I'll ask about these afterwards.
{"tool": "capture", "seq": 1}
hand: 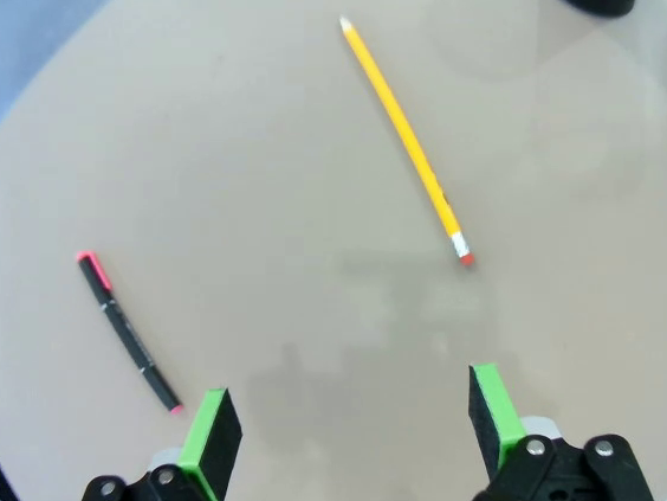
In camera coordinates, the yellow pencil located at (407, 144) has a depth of 24.9 cm.
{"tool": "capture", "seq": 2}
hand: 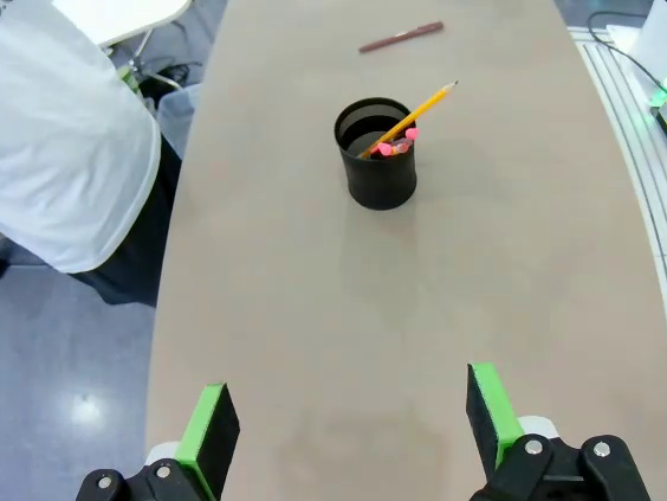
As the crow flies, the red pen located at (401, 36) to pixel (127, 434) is 159.6 cm.
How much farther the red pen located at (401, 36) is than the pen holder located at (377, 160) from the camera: 19.1 cm.
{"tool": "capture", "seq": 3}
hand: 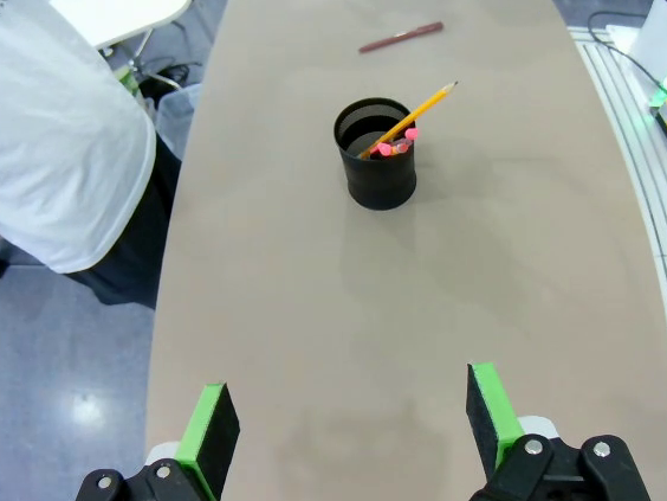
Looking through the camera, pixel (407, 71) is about 57.3 cm away.
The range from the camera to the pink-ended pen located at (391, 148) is 38.6 cm.
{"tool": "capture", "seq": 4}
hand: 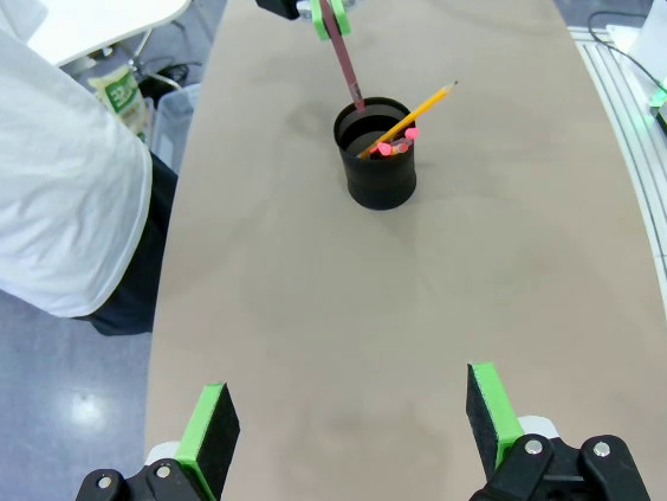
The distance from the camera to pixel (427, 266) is 45.8 cm.
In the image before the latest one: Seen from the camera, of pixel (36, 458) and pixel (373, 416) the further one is pixel (36, 458).
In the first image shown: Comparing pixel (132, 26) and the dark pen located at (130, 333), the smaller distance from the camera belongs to the dark pen located at (130, 333).
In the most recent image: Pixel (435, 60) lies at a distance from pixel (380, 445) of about 51.5 cm.
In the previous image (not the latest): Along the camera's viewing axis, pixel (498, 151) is 49.7 cm out.
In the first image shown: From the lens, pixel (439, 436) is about 23.1 cm away.
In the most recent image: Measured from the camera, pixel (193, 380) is 45.5 cm away.
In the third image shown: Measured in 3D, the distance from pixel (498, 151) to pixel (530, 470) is 47.7 cm.
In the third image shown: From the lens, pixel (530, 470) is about 8.2 cm away.
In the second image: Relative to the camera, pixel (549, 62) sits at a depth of 54.0 cm.
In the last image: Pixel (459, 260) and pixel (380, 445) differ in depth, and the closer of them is pixel (380, 445).
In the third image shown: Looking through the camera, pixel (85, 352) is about 158.8 cm away.
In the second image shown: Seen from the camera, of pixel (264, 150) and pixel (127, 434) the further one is pixel (127, 434).
